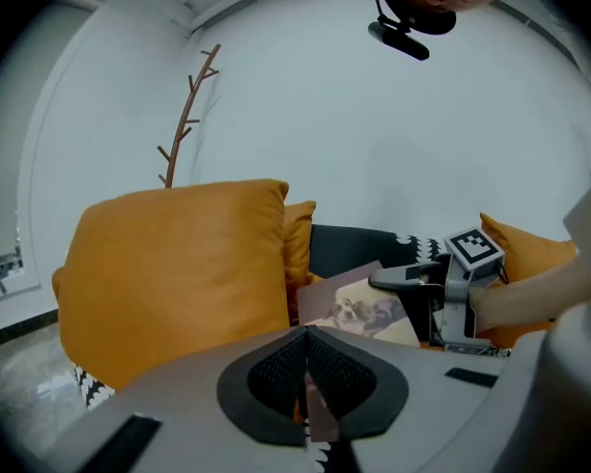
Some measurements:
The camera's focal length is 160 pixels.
how far away is point x=254, y=138 from the camera in this shot
In cm, please. 66.2cm.
Nearer to camera: point x=342, y=121, or point x=434, y=247? Point x=434, y=247.
distance point x=254, y=138 and point x=311, y=170
In cm, please. 33.6cm.
